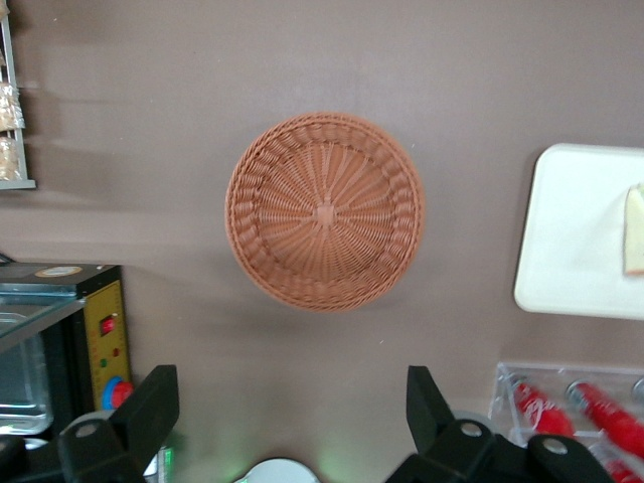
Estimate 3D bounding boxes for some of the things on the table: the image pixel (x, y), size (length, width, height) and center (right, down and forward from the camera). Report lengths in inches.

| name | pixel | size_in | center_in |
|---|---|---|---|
| round wicker basket | [324, 211] | [11.1, 11.1, 2.2] | [0.1, -1.7, 23.6] |

